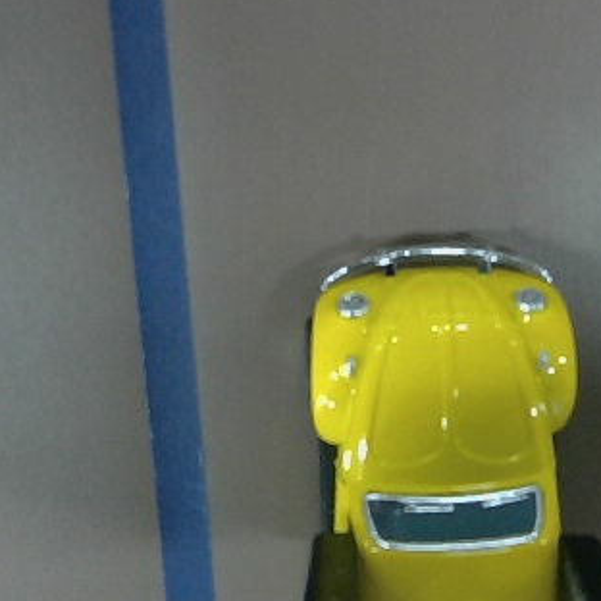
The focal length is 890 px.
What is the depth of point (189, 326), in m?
0.173
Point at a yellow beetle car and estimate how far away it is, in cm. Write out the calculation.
Pixel: (444, 361)
Opposite edges: (334, 484), (555, 484)
Span in pixels = 555 − 334 = 221 px
True span ≈ 3.7 cm
Distance = focal length × true span ÷ span in pixels = 890 × 3.7 ÷ 221 = 14.9 cm
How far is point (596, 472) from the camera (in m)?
0.182
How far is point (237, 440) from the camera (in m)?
0.177
